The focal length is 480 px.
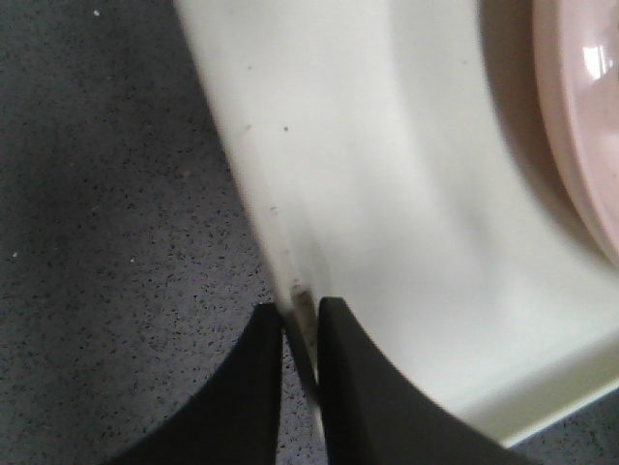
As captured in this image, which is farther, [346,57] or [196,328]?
[196,328]

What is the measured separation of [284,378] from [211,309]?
60 mm

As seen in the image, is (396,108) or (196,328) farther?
(196,328)

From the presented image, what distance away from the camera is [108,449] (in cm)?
26.6

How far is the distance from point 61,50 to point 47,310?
16.3 cm

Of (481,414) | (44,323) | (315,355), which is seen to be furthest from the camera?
(44,323)

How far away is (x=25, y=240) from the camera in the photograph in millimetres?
285

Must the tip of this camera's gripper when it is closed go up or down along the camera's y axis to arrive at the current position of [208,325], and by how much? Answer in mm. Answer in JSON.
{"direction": "down", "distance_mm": 39}

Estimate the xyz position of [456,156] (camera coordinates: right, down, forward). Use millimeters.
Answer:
(44, -15, 134)

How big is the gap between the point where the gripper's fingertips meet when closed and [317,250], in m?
0.020

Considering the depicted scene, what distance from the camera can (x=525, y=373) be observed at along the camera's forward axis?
130mm

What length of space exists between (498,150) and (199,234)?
196mm

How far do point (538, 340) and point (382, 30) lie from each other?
0.305 feet

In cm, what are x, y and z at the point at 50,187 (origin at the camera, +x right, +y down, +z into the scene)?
(-15.3, -1.3, 29.3)

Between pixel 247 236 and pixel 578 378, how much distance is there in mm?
198

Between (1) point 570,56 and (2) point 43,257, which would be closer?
(1) point 570,56

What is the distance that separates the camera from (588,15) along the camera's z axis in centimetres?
12.3

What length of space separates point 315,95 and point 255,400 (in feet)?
0.253

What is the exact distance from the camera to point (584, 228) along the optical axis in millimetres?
140

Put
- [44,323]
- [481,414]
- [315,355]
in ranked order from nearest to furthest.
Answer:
[315,355], [481,414], [44,323]

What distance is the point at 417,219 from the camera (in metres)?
0.124

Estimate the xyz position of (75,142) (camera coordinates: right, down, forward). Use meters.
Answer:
(-0.140, -0.042, 0.299)

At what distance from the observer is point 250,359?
86 millimetres

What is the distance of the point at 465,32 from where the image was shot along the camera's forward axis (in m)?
0.136

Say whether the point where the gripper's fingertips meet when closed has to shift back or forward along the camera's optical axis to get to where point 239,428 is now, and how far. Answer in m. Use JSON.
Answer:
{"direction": "back", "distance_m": 0.055}

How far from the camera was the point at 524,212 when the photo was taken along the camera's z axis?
140 mm

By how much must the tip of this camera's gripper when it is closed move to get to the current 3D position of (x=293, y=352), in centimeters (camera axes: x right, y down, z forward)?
(-0.2, 0.6, 0.1)
